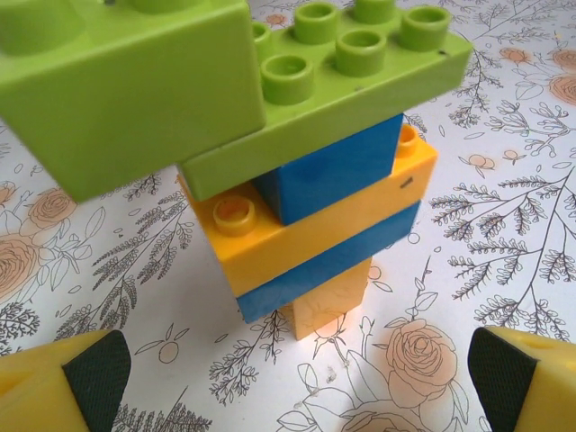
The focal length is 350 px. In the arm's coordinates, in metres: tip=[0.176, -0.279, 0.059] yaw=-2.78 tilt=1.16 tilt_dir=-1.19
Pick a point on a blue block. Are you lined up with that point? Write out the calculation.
Blue block: pixel (315, 189)
Going straight down, the gripper lands at: (305, 390)
Error right in the image ≈ 0.007 m
Error up in the image ≈ 0.016 m
Image right, in the arm's axes = (cos(yaw), sin(yaw)) = (cos(-2.78), sin(-2.78)) = (-0.935, -0.354)
Image up, in the arm's axes = (-sin(yaw), cos(yaw)) = (0.354, -0.935)
Move = error right × image right + error up × image up = 0.007 × (-0.935, -0.354) + 0.016 × (0.354, -0.935) = (-0.001, -0.017) m
Target = tip + move = (0.176, -0.279) + (-0.001, -0.017) = (0.175, -0.296) m
Distance to move = √((-0.001)² + (-0.017)²) = 0.017 m
Lined up (within 0.02 m)? 0.017 < 0.02, so yes
